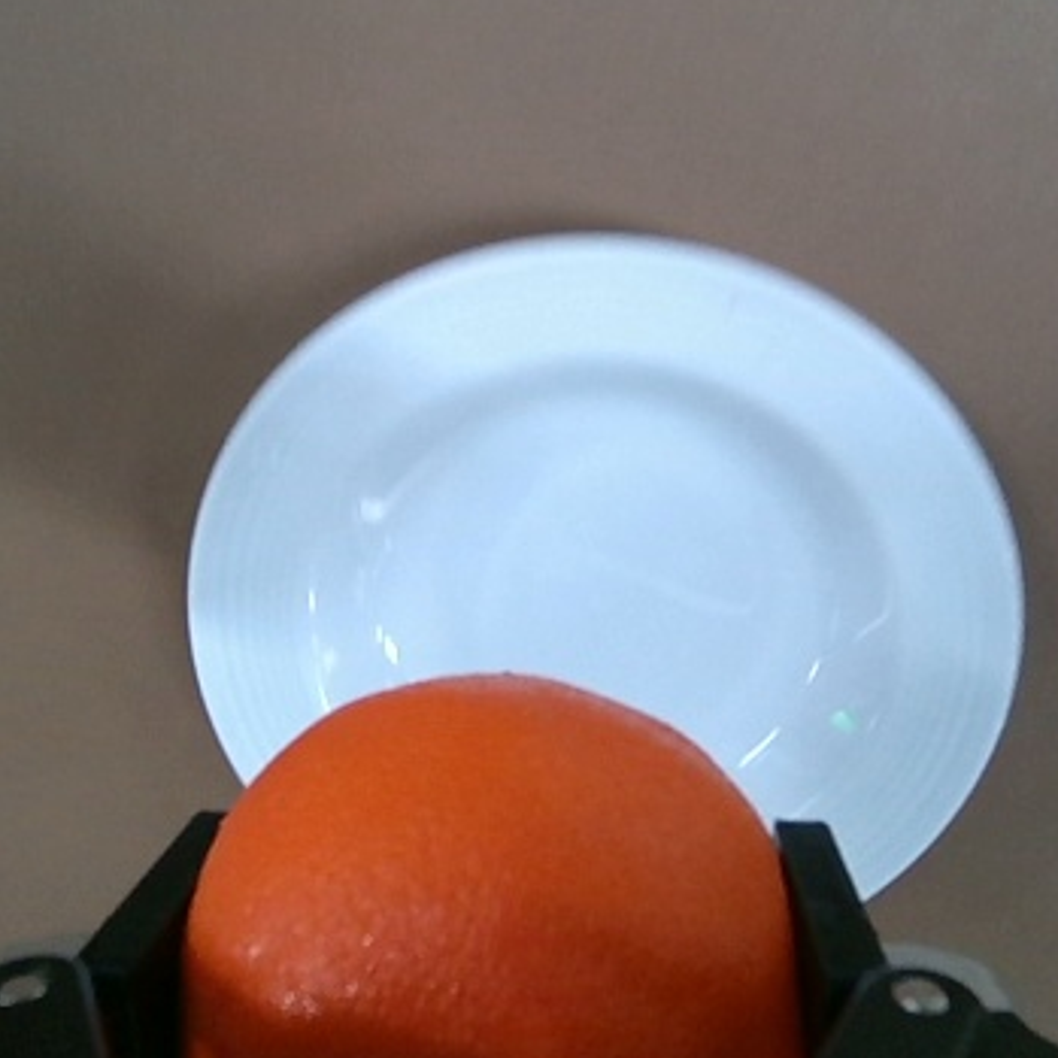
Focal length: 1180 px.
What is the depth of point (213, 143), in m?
0.301
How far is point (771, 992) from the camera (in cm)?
12.4
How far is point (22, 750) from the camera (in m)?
0.367
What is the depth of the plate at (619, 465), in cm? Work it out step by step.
Actual span ≈ 21.1 cm
Edge pixels: (220, 463), (1018, 615)
Apparent span = √((1018 − 220)² + (615 − 463)²) = 812 px
Depth = focal length × actual span / apparent span = 1180 × 21.1 / 812 = 30.7 cm
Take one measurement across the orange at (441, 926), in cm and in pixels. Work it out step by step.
Actual span ≈ 6.5 cm
Edge pixels: (189, 926), (789, 926)
Apparent span = 789 − 189 = 600 px
